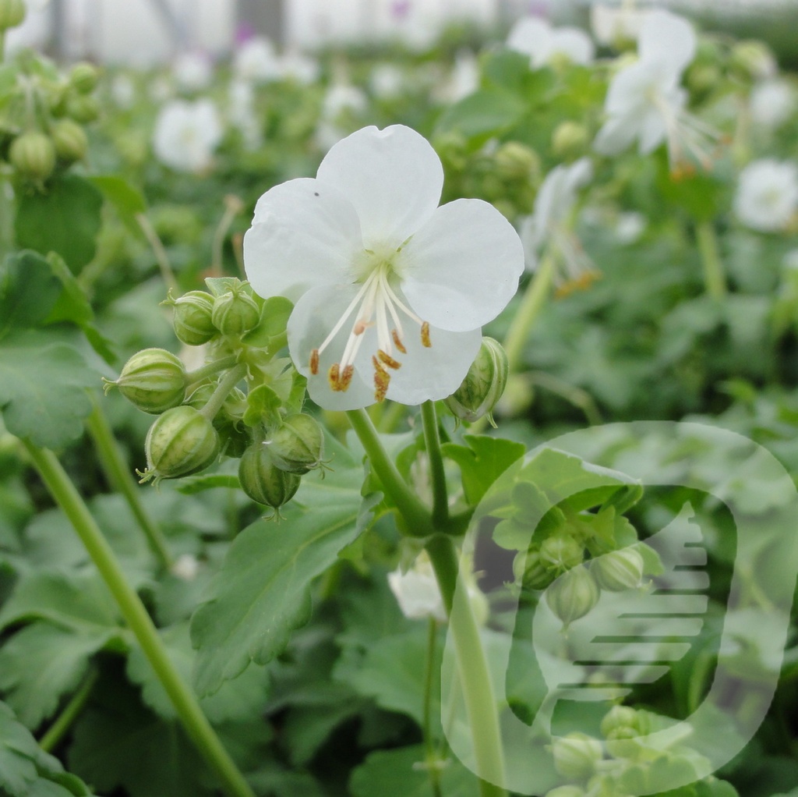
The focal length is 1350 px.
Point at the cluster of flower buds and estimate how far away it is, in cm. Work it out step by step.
Pixel: (221, 398)
Opposite edges: (185, 294), (275, 512)
Span in pixels = √((275 - 185)² + (512 - 294)²) = 236 px
True span ≈ 2.3 cm
Depth = focal length · true span / span in pixels = 1350 · 2.3 / 236 = 13.2 cm
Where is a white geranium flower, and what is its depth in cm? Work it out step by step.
Pixel: (380, 270)
Opposite edges: (335, 146), (431, 398)
Span in pixels = √((431 - 335)² + (398 - 146)²) = 270 px
True span ≈ 2.7 cm
Depth = focal length · true span / span in pixels = 1350 · 2.7 / 270 = 13.5 cm
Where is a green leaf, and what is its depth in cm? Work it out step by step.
Pixel: (273, 576)
Opposite edges: (195, 684), (357, 466)
Span in pixels = √((357 - 195)² + (684 - 466)²) = 272 px
True span ≈ 2.9 cm
Depth = focal length · true span / span in pixels = 1350 · 2.9 / 272 = 14.4 cm
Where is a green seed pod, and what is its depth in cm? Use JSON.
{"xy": [481, 384], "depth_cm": 13.4}
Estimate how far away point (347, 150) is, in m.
0.131
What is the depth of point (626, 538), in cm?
14.4
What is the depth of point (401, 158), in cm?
13.2
